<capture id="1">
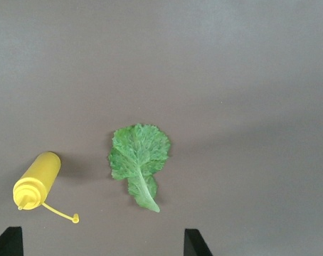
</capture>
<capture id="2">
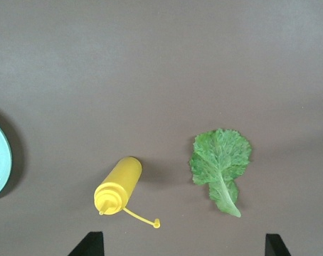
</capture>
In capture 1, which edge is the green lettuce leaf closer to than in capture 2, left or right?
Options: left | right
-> left
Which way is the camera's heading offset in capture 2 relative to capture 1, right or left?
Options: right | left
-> left
